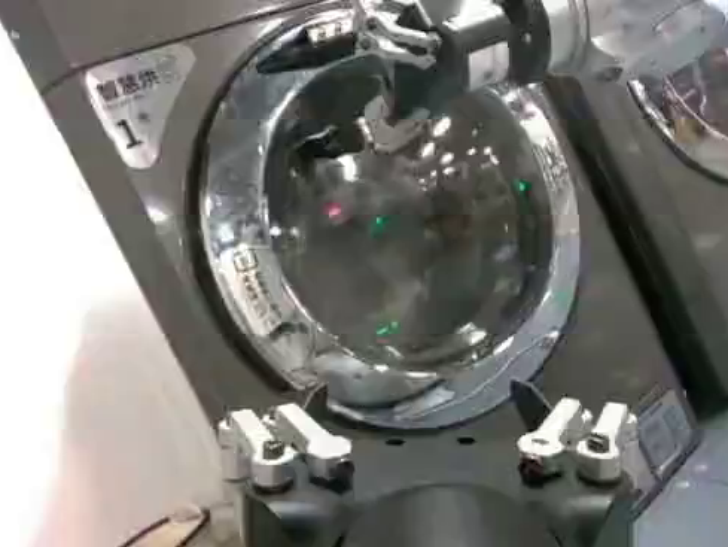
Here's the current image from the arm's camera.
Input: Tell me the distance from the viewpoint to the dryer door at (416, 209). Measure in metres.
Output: About 0.71 metres from the camera.
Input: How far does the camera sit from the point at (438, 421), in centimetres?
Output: Close to 61 centimetres.
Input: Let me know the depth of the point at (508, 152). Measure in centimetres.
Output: Approximately 73 centimetres.
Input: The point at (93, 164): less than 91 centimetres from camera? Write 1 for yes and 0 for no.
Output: 1
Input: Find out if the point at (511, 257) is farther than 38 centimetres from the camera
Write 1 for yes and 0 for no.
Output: 1
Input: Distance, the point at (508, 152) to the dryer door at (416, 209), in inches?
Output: I get 7 inches.
